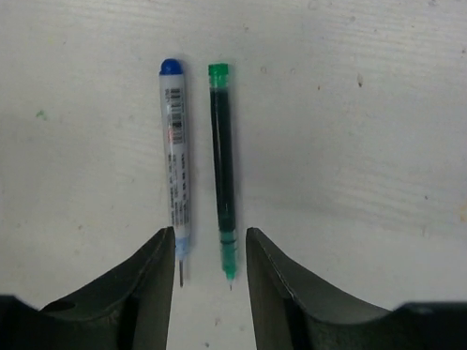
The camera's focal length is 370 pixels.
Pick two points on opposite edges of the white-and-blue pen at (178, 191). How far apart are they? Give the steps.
Physical size ≈ 11.2 cm
Edges: (170, 59), (183, 263)
Size in pixels = √((183 − 170)² + (263 − 59)²) = 204 px
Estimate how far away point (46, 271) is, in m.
0.240
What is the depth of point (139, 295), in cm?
8.0
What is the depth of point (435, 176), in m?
0.171
